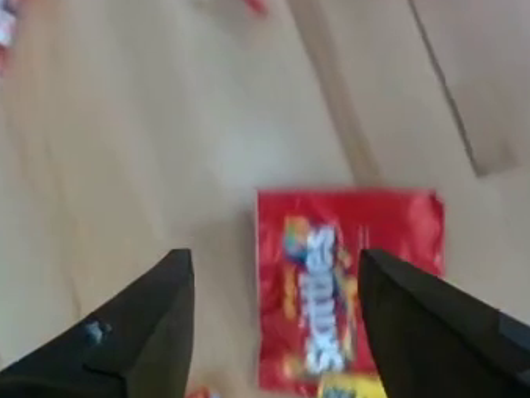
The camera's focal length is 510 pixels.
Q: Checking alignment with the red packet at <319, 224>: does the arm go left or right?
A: Right for the red packet at <319, 224>.
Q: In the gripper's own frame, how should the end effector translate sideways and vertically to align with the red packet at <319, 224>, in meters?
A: Shift 0.02 m right and 0.03 m down.
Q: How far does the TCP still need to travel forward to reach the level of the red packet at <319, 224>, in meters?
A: About 0.09 m along the axis.
